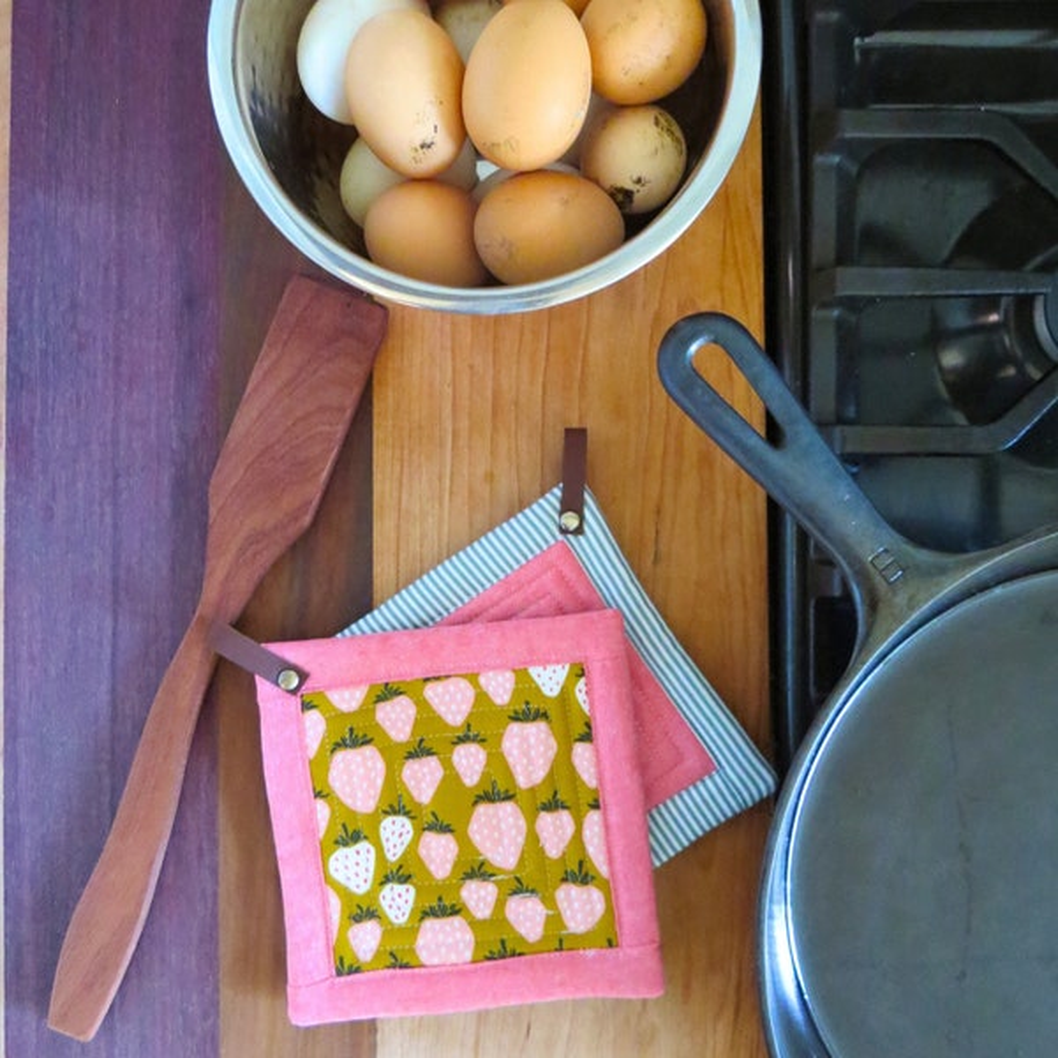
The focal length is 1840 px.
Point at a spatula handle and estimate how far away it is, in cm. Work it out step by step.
Pixel: (133, 847)
Endpoints: (69, 1034), (207, 625)
Apparent size = √((207 − 69)² + (1034 − 625)²) = 432 px
Real size ≈ 18.1 cm
Distance = focal length × real size / apparent size = 1840 × 18.1 / 432 = 77.1 cm
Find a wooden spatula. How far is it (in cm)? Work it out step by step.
Pixel: (233, 568)
Endpoints: (64, 1028), (339, 293)
Apparent size = √((339 − 64)² + (1028 − 293)²) = 785 px
Real size ≈ 33.0 cm
Distance = focal length × real size / apparent size = 1840 × 33.0 / 785 = 77.4 cm
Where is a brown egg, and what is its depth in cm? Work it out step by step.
Pixel: (406, 92)
Endpoints: (388, 11), (425, 175)
Apparent size = √((425 − 388)² + (175 − 11)²) = 168 px
Real size ≈ 6.2 cm
Distance = focal length × real size / apparent size = 1840 × 6.2 / 168 = 67.9 cm
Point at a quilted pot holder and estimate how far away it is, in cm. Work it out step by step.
Pixel: (656, 660)
Endpoints: (476, 540), (755, 801)
Apparent size = √((755 − 476)² + (801 − 540)²) = 382 px
Real size ≈ 15.7 cm
Distance = focal length × real size / apparent size = 1840 × 15.7 / 382 = 75.6 cm
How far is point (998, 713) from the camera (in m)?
0.672
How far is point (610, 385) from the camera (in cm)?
76.7
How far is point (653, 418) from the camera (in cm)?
76.4
